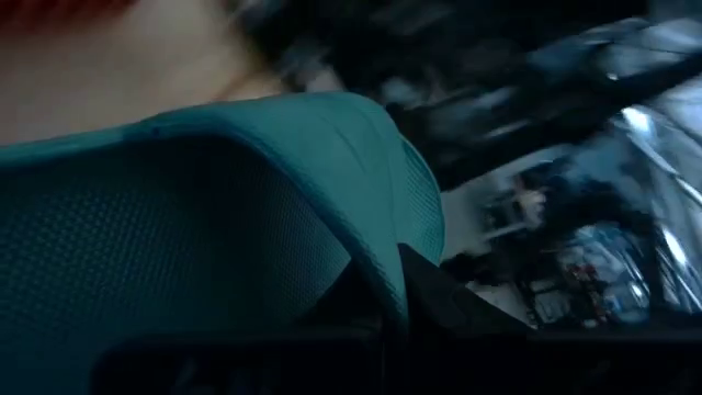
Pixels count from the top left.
The estimated depth of the spot at 67,22 from the camera is 30.5 cm.
The range from the camera to the spot at 258,127 is 7.4 cm.
The spot at 256,82 and the spot at 293,159 are 48.2 cm apart.
The scene depth at the spot at 293,159 is 7.2 cm.
Of the two, the spot at 147,81 and the spot at 256,82, the one nearest the camera is the spot at 147,81.
Between the spot at 258,127 and the spot at 67,22, the distance is 35.4 cm.
Along the camera's viewing axis, the spot at 156,23 is 39.0 cm out.
